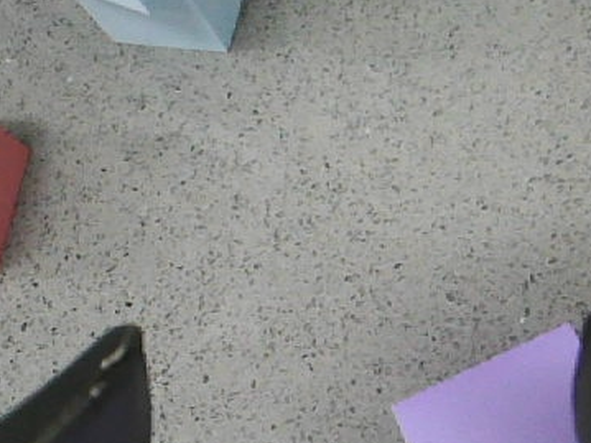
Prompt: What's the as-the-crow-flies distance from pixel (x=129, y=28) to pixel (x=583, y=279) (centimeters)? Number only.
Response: 23.3

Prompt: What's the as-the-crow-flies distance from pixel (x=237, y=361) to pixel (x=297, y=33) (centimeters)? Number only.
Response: 15.2

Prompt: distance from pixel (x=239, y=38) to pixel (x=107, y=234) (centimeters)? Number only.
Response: 10.9

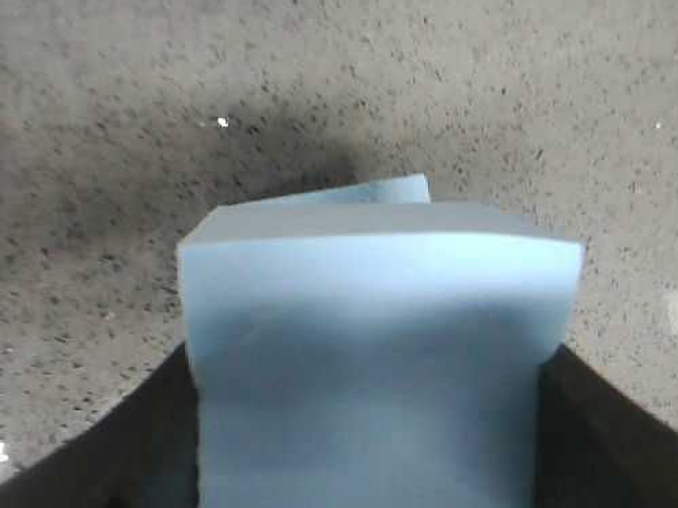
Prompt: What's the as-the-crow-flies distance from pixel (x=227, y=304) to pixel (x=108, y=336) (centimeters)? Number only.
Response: 15.2

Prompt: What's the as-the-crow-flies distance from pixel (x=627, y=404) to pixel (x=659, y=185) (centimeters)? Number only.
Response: 25.2

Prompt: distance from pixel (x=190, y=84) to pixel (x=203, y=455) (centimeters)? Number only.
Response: 17.0

